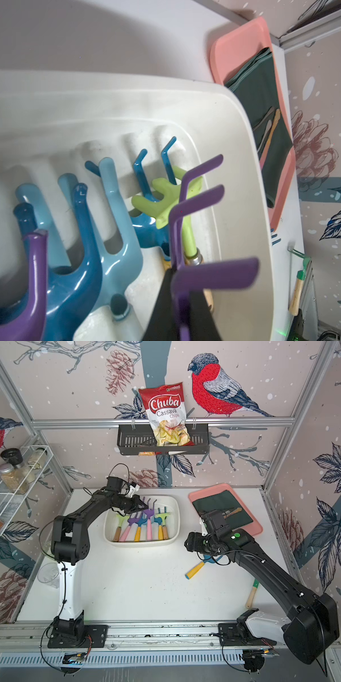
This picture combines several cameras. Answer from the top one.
the spot at pixel (215, 297) distance to camera - 26.1 centimeters
the spot at pixel (1, 222) range from camera - 12.3 centimeters
the spot at pixel (51, 280) distance to camera - 12.9 centimeters
farther from viewpoint the spot at pixel (301, 309) vs the spot at pixel (117, 159) - the spot at pixel (301, 309)
